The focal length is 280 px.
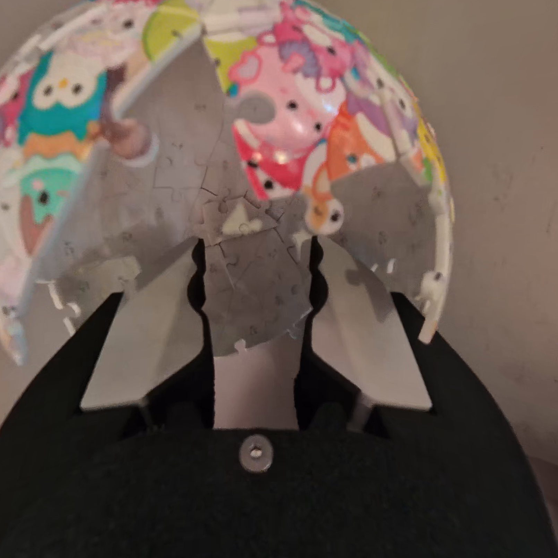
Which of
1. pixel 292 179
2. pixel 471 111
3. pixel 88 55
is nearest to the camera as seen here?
pixel 88 55

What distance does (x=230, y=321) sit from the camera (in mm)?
158

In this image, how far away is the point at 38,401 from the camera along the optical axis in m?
0.060

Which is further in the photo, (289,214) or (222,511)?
(289,214)

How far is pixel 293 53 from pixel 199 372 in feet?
0.221

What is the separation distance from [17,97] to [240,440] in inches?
2.50

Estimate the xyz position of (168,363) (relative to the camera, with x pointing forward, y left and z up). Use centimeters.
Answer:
(6.9, 2.7, -2.1)

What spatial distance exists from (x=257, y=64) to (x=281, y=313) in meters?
0.138

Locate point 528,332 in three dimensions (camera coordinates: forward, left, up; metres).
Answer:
(0.177, -0.145, -0.030)

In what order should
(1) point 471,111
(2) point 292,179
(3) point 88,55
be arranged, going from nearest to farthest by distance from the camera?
(3) point 88,55
(2) point 292,179
(1) point 471,111

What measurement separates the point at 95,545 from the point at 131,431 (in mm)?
20

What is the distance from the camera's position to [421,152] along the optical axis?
0.214 feet

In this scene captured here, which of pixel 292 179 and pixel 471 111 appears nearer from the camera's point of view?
pixel 292 179

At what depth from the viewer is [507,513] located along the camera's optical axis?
0.051m

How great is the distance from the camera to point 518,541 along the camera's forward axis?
4.8cm

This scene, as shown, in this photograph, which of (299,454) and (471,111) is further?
(471,111)

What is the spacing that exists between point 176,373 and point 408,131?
7.7cm

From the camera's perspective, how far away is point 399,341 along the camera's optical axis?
78mm

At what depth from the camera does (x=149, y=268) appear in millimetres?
100

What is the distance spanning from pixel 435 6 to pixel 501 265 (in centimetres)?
13.4

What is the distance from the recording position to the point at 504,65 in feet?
0.429

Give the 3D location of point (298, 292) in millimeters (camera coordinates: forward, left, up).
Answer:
(165, -11, -7)

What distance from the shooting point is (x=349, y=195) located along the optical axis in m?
0.083
